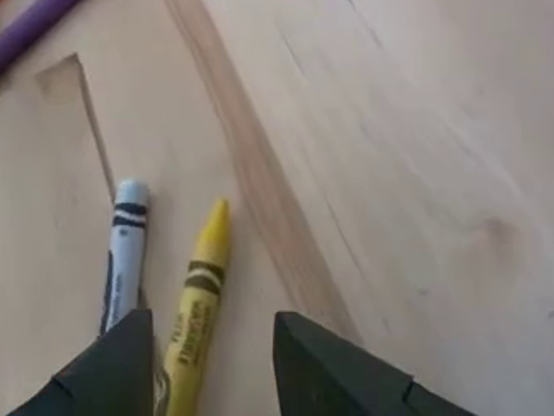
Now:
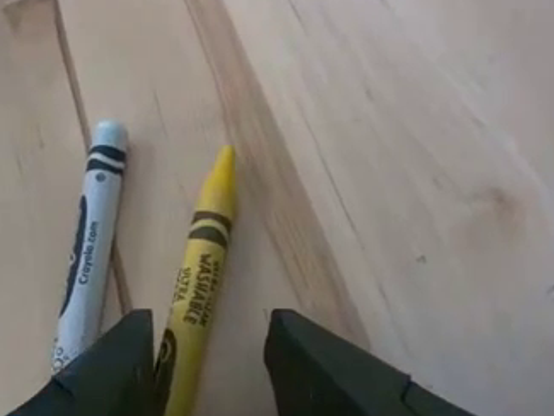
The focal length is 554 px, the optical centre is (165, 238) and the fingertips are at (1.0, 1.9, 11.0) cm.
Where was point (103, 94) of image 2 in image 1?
[125, 151]
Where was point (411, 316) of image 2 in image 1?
[414, 343]
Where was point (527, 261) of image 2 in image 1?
[525, 287]
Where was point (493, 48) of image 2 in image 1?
[485, 79]
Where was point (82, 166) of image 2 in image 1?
[109, 220]
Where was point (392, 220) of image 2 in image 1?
[393, 253]
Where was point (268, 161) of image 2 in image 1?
[274, 201]
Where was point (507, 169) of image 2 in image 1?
[503, 199]
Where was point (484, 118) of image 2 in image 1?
[479, 150]
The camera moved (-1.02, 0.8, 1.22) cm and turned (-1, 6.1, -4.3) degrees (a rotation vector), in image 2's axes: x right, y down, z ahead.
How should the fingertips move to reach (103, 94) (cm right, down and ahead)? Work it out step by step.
Match in image 1: (125, 151)
Lens distortion: small
With the camera's turn undone = (125, 151) rotated by (1, -6.1, 4.3) degrees = (72, 135)
Disparity in y = 135 - 94 = 41 px
Pixels from centre = 135 - 238 = -103 px
Depth = (focal length × move down - pixels from centre × move ahead) / disparity = (554 × 0.8 - (-103) × 1.22) / 41 = (443.2 - (-125.66)) / 41 = 568.86 / 41 = 13.9 cm
Right of the camera = (x - centre x) × depth / focal length = (103 - 165) × 13.9 / 554 = -1.6 cm
Down from the camera = (y - centre y) × depth / focal length = (94 - 238) × 13.9 / 554 = -3.6 cm
Offset = (right, down, depth) - fingertips = (-1.6, -3.6, 13.9) - (1.0, 1.9, 11.0) = (-2.6, -5.5, 2.9) cm
Between the fingers? no
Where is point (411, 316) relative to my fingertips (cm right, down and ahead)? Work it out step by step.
Match in image 1: (414, 343)
Lens distortion: small
With the camera's turn undone = (414, 343) rotated by (1, -6.1, 4.3) degrees = (338, 344)
Disparity in x = 338 - 411 = -73 px
Pixels from centre = 338 - 165 = 173 px
Depth = (focal length × move right - pixels from centre × move ahead) / disparity = (554 × (-1.02) - 173 × 1.22) / (-73) = (-565.08 - 211.06) / (-73) = -776.14 / (-73) = 10.6 cm
Right of the camera = (x - centre x) × depth / focal length = (411 - 165) × 10.6 / 554 = 4.7 cm
Down from the camera = (y - centre y) × depth / focal length = (316 - 238) × 10.6 / 554 = 1.5 cm
Offset = (right, down, depth) - fingertips = (4.7, 1.5, 10.6) - (1.0, 1.9, 11.0) = (3.7, -0.4, -0.4) cm
Between the fingers? maybe
